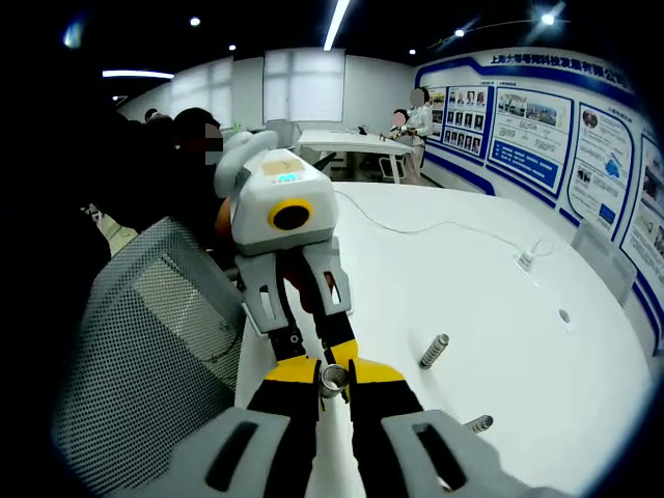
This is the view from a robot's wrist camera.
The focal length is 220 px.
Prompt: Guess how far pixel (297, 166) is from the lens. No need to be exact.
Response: 13 centimeters

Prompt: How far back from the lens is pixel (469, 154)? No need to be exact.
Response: 248 centimeters

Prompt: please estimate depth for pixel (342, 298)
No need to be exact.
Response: 16 centimeters

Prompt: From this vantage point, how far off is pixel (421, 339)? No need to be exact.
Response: 25 centimeters

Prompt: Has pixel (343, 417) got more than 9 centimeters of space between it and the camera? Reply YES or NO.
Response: YES

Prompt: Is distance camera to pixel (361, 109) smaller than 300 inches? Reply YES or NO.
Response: YES

